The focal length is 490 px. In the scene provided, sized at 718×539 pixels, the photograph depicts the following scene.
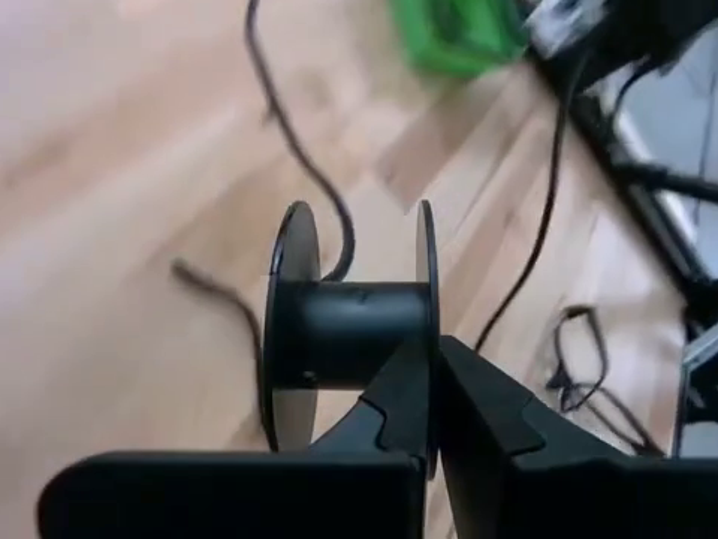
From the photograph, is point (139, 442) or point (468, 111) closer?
point (139, 442)

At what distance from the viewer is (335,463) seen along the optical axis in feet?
0.117

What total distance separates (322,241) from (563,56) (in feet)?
1.376

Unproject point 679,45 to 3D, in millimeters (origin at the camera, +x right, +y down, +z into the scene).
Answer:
(326, -227, 473)

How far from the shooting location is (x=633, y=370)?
500 millimetres

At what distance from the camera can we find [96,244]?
0.783 ft

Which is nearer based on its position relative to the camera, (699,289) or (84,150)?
(84,150)

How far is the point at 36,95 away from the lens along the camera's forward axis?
0.796ft

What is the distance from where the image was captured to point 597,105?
0.586 m

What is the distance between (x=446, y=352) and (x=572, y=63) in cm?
57.1

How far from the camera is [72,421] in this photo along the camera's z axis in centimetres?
21.2

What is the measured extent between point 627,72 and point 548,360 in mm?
353

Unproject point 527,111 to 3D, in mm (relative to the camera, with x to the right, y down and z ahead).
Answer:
(186, -174, 527)

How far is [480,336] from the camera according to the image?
14.84 inches

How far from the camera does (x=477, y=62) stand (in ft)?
1.462

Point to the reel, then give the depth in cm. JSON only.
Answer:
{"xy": [352, 333], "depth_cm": 11.4}

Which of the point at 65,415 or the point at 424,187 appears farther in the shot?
the point at 424,187

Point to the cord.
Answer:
[293,150]
